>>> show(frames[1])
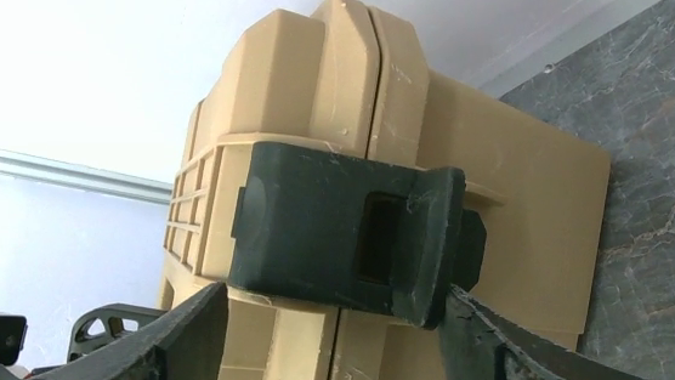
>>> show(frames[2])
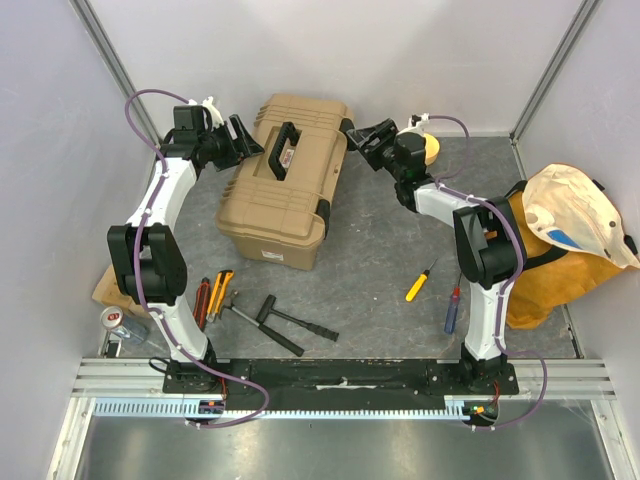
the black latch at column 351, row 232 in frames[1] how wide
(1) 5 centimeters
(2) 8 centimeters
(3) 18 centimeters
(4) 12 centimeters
(1) 5 centimeters
